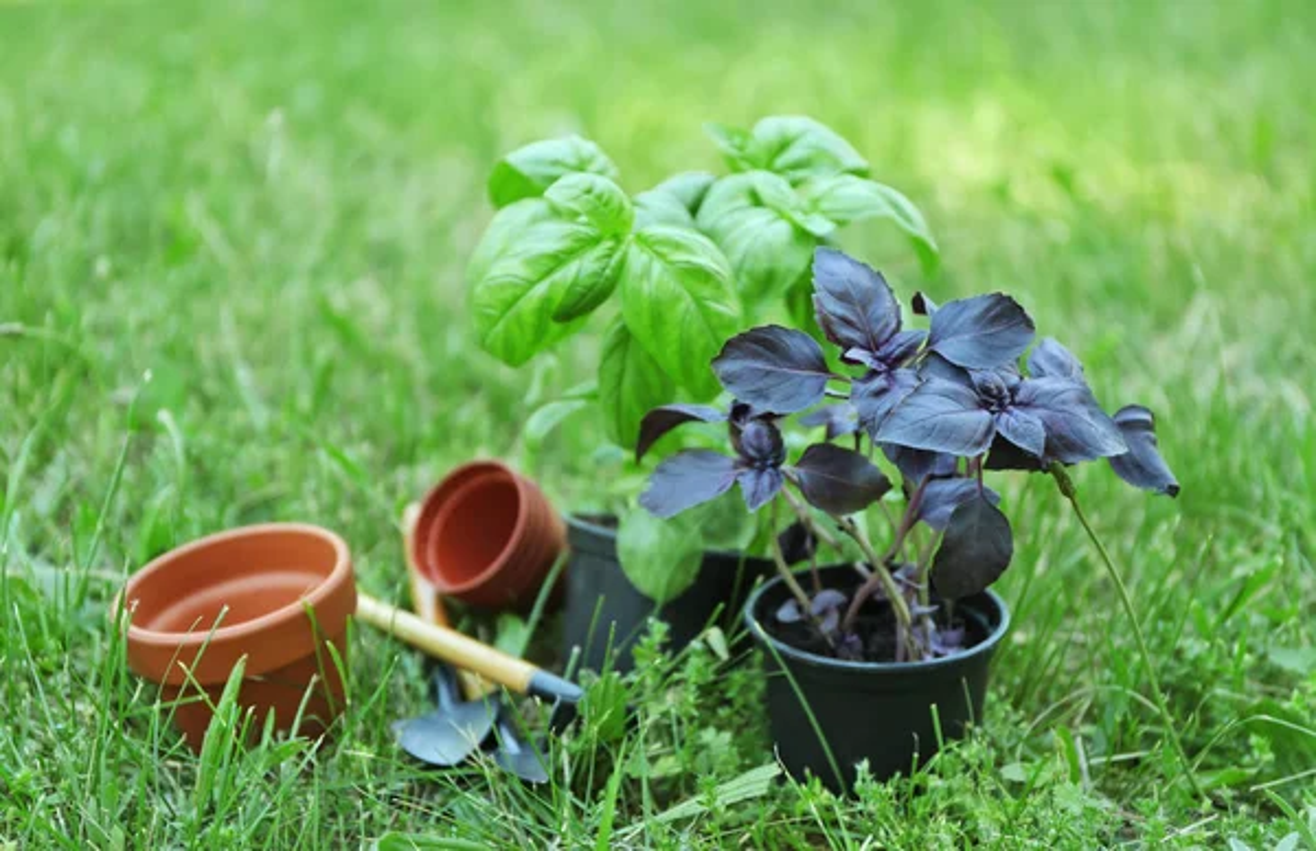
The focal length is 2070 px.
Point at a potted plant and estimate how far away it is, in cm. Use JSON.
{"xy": [656, 327], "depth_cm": 99.2}
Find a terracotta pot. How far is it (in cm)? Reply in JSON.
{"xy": [248, 621], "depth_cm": 104.2}
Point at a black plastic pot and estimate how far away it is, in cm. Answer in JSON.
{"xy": [869, 694], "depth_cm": 97.0}
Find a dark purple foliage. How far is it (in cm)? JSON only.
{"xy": [913, 424], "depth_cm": 89.6}
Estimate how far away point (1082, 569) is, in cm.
120.0
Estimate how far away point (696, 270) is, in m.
0.982
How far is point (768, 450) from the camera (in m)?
0.969
